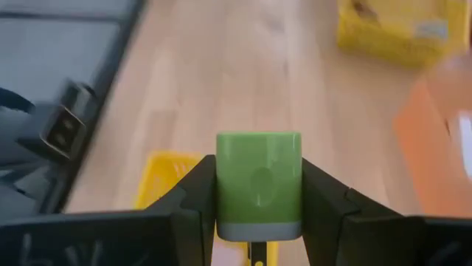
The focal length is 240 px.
Q: Planning a pinch grasp on the green block: how wide is it in inches? A rough figure will do.
A: 1 in
